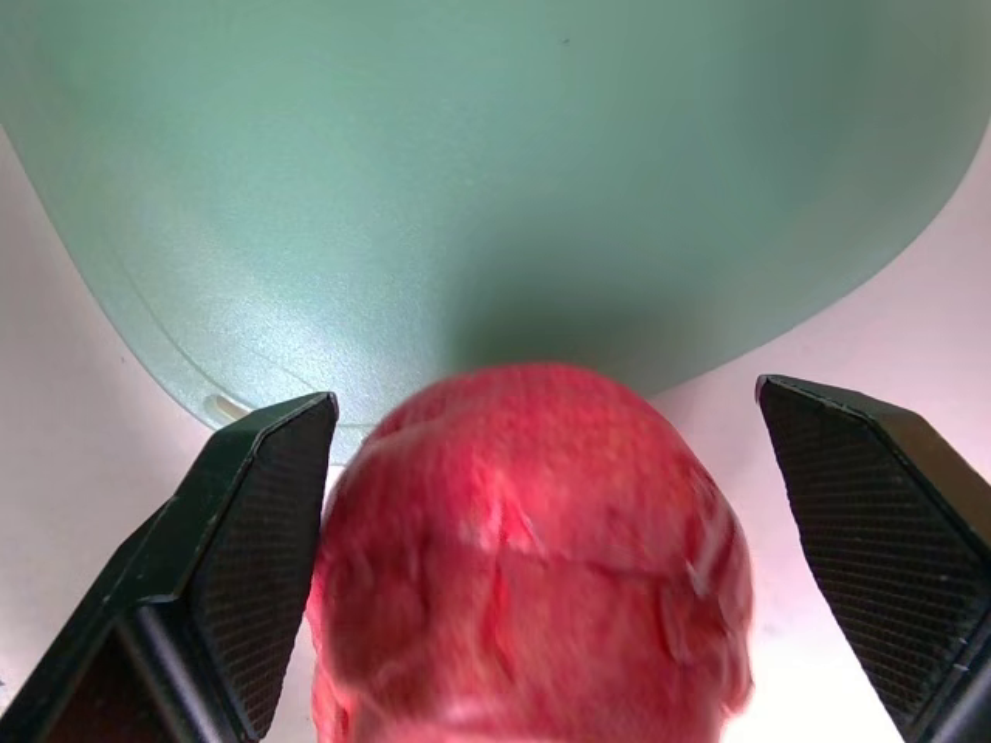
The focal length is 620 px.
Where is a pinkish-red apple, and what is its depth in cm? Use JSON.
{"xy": [527, 556], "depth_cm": 7.4}
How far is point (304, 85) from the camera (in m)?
0.128
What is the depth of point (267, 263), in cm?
13.1
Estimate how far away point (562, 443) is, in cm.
7.6
